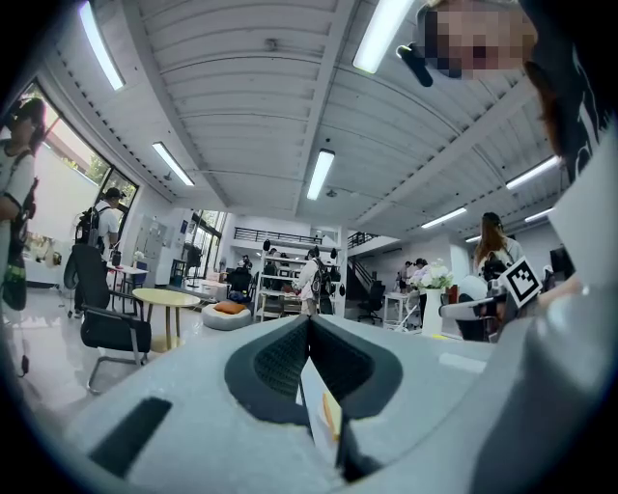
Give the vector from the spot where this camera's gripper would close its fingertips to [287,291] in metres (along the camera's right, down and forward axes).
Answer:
(-0.457, 0.926, 2.700)

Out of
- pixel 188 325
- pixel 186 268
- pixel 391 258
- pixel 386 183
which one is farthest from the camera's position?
pixel 391 258

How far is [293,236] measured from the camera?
5.09 meters

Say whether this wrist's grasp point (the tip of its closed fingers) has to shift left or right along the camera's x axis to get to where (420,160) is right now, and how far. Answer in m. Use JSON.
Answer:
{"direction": "right", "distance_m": 1.782}

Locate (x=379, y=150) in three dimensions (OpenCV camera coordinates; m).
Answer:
(1.050, -1.400, 1.873)

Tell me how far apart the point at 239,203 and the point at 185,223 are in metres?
2.13

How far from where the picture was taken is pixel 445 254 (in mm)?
3760

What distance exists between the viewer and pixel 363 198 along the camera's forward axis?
318.8 cm

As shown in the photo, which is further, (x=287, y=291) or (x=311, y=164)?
(x=287, y=291)

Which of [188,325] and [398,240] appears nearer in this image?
[188,325]

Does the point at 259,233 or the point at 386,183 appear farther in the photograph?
the point at 259,233

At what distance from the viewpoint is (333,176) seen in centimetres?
258.5

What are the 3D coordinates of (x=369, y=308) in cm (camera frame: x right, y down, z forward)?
(162.5, 178.5, 361.7)

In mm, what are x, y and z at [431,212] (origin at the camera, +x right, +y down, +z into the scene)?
(3241, -811, 3191)

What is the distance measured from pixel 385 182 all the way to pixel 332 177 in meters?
1.05

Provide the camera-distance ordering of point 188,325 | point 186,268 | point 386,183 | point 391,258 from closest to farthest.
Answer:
point 188,325, point 386,183, point 186,268, point 391,258

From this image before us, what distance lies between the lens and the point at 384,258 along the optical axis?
16.413ft

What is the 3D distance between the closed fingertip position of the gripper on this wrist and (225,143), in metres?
2.77

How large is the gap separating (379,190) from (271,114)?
2.43 meters

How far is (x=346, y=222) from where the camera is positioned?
430.7 cm

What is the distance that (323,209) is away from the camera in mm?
3957

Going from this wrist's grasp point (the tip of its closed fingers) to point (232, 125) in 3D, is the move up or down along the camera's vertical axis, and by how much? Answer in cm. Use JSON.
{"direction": "up", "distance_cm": 170.8}

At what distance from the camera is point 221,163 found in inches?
91.26

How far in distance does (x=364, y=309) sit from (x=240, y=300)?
3184 millimetres

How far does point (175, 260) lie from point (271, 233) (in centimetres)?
325.8

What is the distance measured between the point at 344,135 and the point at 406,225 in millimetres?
3630

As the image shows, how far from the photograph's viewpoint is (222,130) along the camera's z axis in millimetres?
1633
